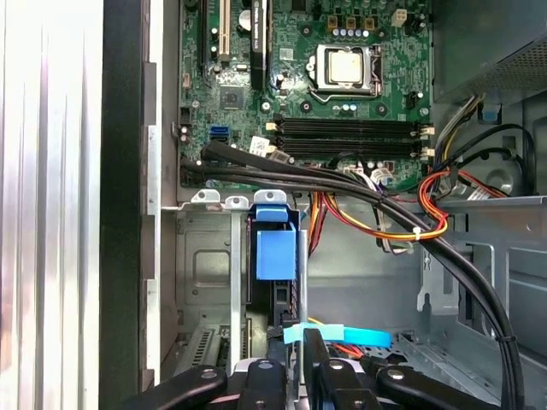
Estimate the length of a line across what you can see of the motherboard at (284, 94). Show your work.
True span: about 24.7 cm
Edge pixels: (179, 94), (429, 94)
Span in pixels = 429 - 179 = 250 px
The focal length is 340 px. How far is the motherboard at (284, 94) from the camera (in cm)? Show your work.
Depth = focal length * true span / span in pixels = 340 * 24.7 / 250 = 33.6 cm
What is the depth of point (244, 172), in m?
0.256
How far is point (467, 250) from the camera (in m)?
0.344
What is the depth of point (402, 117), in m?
0.335
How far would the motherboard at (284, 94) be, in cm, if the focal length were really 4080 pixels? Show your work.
Depth = focal length * true span / span in pixels = 4080 * 24.7 / 250 = 403.1 cm
